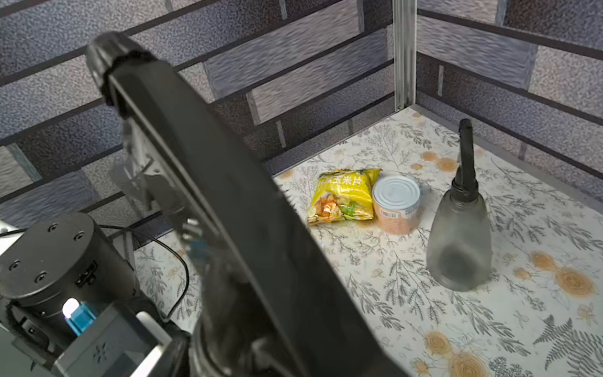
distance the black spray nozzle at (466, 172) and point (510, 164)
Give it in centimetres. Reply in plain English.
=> They're about 31.5 centimeters apart.
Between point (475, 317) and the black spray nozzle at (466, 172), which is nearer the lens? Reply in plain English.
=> The black spray nozzle at (466, 172) is the nearer one.
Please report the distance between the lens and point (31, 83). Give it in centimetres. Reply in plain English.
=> Depth: 50.3 centimeters.
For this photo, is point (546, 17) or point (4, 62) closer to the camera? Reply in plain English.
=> Point (4, 62) is closest.
